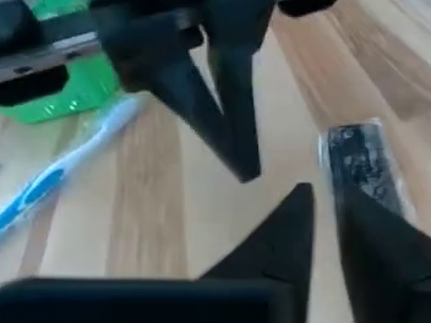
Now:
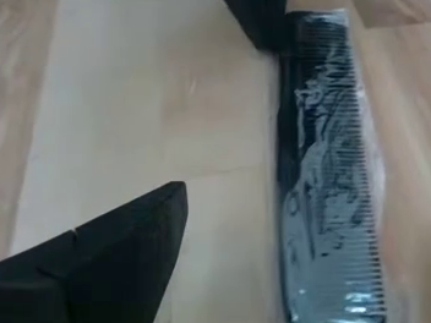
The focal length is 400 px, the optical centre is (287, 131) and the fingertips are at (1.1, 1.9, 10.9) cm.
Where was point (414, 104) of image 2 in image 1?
out of view
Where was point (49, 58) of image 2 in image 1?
[185, 204]
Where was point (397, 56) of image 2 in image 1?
out of view
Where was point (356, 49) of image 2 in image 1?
[393, 145]
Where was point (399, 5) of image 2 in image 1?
[426, 94]
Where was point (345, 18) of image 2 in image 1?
[379, 124]
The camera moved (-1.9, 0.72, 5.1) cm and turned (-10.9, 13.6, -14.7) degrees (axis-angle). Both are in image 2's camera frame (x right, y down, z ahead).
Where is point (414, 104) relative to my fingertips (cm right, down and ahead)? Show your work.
Same point in image 1: out of view, so can't triangulate
Depth ≈ 15.0 cm
Right of the camera = (x - centre x) * depth / focal length = (414 - 287) * 15.0 / 400 = 4.8 cm
Down from the camera = (y - centre y) * depth / focal length = (104 - 131) * 15.0 / 400 = -1.0 cm
From the fingertips = (right, down, depth) - fingertips = (4.8, -1.0, 15.0) - (1.1, 1.9, 10.9) = (3.7, -2.9, 4.1) cm
If I closed now, would that point be between the fingertips? no
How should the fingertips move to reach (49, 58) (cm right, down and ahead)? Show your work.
Same point in image 1: (185, 204)
Lens distortion: small, but the point shifts too little to triangulate reliably
Depth ≈ 15.6 cm
Right of the camera = (x - centre x) * depth / focal length = (49 - 287) * 15.6 / 400 = -9.3 cm
Down from the camera = (y - centre y) * depth / focal length = (58 - 131) * 15.6 / 400 = -2.8 cm
From the fingertips = (right, down, depth) - fingertips = (-9.3, -2.8, 15.6) - (1.1, 1.9, 10.9) = (-10.4, -4.7, 4.7) cm
If I closed now, would that point be between the fingertips? no
